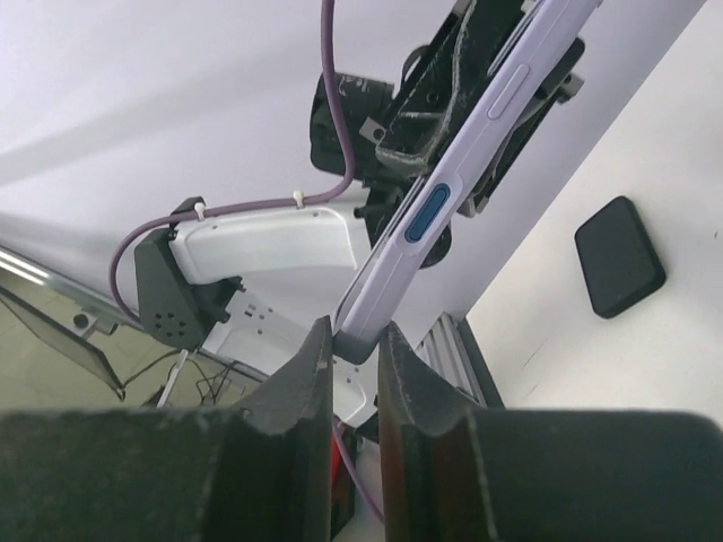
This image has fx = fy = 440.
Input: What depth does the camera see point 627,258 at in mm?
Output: 441
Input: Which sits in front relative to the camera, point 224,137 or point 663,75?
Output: point 663,75
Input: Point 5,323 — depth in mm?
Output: 2748
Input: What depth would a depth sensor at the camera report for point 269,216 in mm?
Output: 374
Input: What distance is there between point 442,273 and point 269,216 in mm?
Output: 486
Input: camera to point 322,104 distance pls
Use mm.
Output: 302
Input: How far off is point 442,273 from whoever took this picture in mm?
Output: 803
